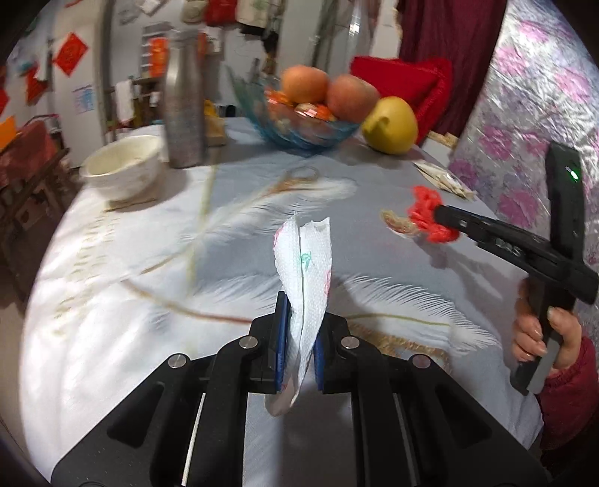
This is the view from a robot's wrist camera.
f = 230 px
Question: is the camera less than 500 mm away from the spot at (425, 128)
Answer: No.

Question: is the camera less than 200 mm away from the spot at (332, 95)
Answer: No.

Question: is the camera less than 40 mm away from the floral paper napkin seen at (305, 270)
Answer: No.

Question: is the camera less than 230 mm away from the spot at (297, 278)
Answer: Yes.

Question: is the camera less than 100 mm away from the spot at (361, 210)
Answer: No.

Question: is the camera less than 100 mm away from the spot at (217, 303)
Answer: No.

